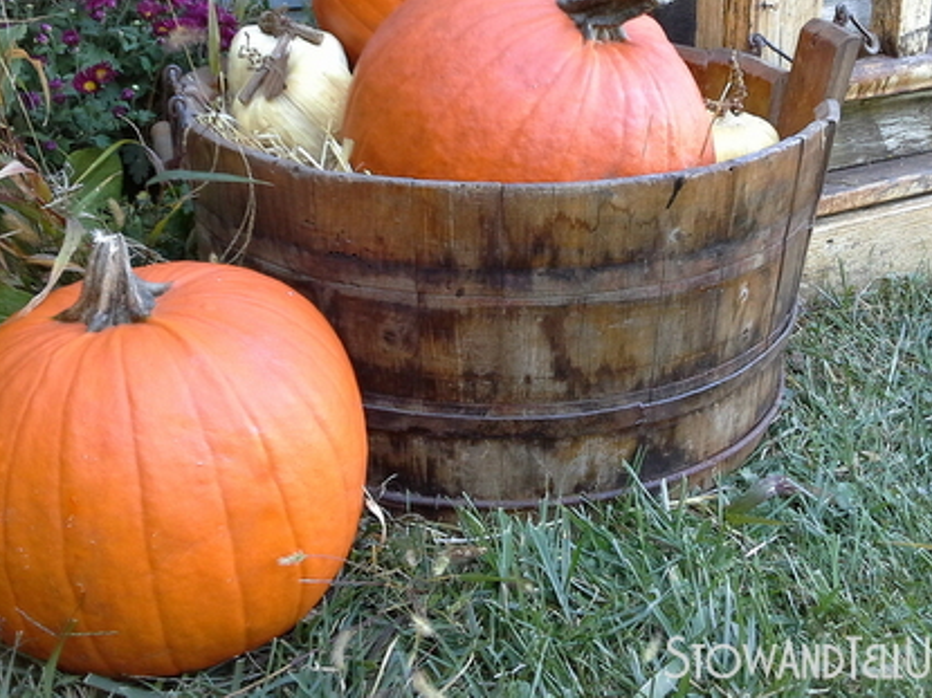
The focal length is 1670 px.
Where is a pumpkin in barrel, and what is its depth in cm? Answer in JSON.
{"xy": [528, 81], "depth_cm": 138.9}
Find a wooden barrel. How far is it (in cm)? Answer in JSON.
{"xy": [551, 297], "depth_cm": 134.6}
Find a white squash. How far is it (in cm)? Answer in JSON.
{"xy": [286, 86], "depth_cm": 157.6}
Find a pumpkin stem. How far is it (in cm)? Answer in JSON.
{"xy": [616, 1], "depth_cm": 139.8}
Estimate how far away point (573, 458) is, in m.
1.412
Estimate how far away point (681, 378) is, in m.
1.422
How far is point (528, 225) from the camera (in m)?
1.319
